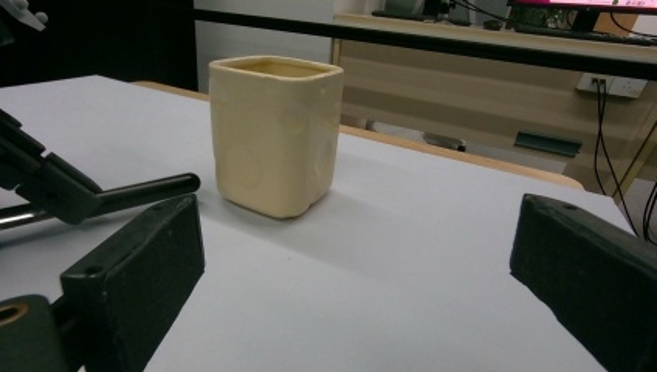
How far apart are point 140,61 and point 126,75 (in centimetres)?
8.3

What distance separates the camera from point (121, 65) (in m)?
1.288

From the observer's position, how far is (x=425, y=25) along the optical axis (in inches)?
44.01

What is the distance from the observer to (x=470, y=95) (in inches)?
50.75

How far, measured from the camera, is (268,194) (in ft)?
0.815

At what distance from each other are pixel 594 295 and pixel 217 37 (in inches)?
71.92

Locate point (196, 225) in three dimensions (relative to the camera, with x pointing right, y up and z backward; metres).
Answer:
(-0.034, -0.010, -0.087)

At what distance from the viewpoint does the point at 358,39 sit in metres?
1.088

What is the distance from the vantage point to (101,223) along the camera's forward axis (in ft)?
0.791

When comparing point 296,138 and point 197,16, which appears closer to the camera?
point 296,138

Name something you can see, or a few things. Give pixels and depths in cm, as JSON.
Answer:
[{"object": "pen", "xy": [144, 192], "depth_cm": 24.8}]

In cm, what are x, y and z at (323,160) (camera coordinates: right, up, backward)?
(-0.3, 2.1, -26.5)

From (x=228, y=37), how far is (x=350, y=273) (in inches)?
65.22

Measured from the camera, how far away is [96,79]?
1.942 feet

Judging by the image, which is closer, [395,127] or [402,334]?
[402,334]

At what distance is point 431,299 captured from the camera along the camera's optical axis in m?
0.206

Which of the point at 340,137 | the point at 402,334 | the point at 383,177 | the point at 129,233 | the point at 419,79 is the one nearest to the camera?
the point at 129,233

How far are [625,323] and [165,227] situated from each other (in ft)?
0.312
